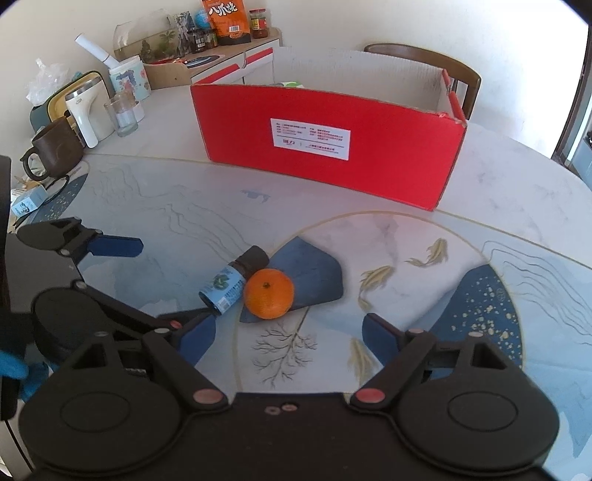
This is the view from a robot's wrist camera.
[request] Determine the physical width of the bottle at (221, 293). Answer in m.
[reply] about 0.021 m
[request] how long is the bottle at (221, 293) actually, not in the image
Answer in m.
[reply] about 0.062 m
[request] how far away is the brown mug from the camera in this shot
Answer in m.
[reply] about 0.373 m
[request] Estimate depth: the bottle at (221, 293). Answer in m.
[reply] about 0.196 m
[request] Teleop here, how wide is the orange so I can set the jaws, in m?
[reply] about 0.036 m
[request] How far is the orange from where the picture was taken, in m?
[reply] about 0.188 m
